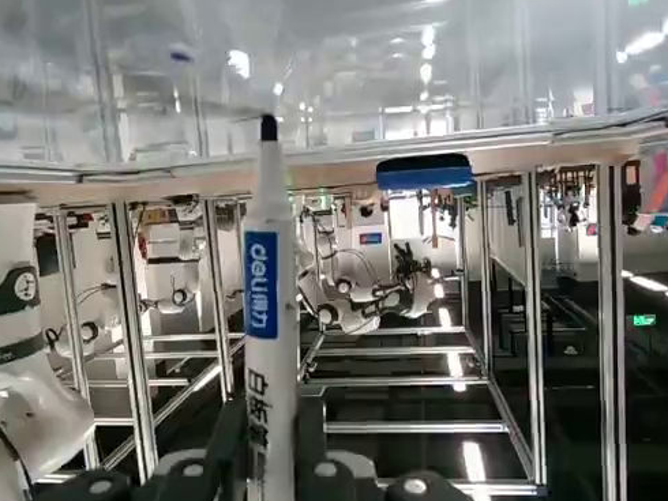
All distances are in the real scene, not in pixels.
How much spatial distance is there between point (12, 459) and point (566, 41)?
2.359 ft

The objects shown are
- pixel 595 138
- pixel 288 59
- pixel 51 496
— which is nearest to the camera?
pixel 51 496

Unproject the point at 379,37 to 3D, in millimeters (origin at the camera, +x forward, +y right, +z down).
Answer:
(136, 12, -55)

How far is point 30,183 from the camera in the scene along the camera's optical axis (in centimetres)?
24.1

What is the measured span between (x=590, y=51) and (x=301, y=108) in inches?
3.70

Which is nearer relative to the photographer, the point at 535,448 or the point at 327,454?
the point at 327,454

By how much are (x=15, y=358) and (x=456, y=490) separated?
70.0 centimetres

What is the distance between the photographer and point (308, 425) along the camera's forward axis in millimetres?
131

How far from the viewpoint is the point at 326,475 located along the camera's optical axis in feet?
0.345

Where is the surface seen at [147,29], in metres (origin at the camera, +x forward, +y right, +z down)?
(0.118, -0.042, -0.050)

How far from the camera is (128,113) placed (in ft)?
0.572

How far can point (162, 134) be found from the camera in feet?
0.682

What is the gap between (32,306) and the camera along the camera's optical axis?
67.1cm

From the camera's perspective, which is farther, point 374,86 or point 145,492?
point 374,86

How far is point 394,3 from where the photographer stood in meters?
0.118

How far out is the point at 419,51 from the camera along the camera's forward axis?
14.7 cm

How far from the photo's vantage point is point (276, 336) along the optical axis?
0.420 ft

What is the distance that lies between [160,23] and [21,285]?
25.68 inches

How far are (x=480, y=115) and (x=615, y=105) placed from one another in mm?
53

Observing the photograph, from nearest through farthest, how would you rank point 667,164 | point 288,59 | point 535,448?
point 288,59
point 667,164
point 535,448

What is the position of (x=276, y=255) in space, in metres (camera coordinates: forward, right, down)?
(0.125, -0.014, 0.001)

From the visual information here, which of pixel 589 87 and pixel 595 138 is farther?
pixel 595 138

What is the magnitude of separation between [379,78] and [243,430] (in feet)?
0.369
